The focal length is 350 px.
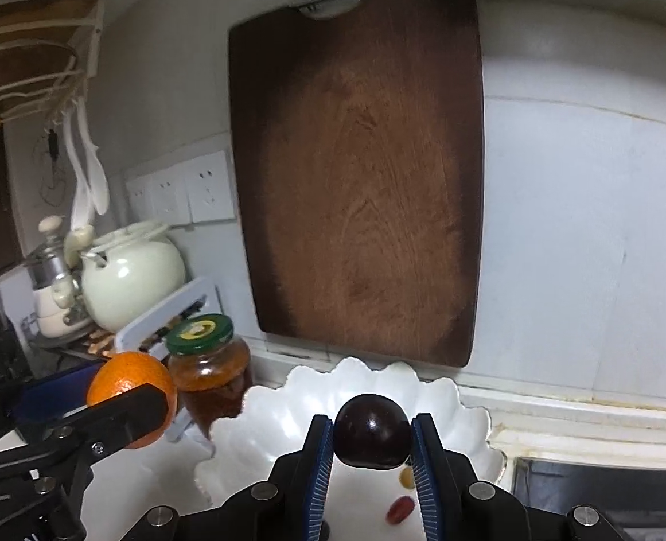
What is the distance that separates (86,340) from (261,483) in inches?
19.88

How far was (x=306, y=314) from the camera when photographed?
41.1cm

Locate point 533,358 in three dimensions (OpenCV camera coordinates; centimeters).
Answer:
(21.7, 9.0, 33.2)

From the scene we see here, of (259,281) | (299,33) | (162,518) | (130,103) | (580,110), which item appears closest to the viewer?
(162,518)

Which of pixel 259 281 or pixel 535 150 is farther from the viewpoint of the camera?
pixel 259 281

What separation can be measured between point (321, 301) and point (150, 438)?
287 mm

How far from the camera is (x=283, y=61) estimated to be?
0.321m

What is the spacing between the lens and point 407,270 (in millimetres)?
335

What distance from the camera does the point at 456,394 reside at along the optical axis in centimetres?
34.1

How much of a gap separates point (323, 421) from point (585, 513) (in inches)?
3.34

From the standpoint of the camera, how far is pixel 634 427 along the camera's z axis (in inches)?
10.74

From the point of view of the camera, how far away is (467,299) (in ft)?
1.023

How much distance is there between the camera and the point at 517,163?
28.1cm

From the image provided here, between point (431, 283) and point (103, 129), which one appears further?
point (103, 129)

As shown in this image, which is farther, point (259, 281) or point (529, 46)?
point (259, 281)

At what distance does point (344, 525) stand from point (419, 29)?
0.451m

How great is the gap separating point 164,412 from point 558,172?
0.337m

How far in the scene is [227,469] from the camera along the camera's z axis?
301mm

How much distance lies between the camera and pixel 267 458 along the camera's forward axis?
0.344 meters

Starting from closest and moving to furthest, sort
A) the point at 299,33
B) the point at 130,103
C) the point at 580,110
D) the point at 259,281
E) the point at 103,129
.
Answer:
the point at 580,110, the point at 299,33, the point at 259,281, the point at 130,103, the point at 103,129

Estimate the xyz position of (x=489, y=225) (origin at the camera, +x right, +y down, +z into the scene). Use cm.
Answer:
(14.7, -4.7, 31.3)

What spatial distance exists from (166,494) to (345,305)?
1.011ft

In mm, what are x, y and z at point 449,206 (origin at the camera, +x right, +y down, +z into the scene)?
(100, -58, 296)
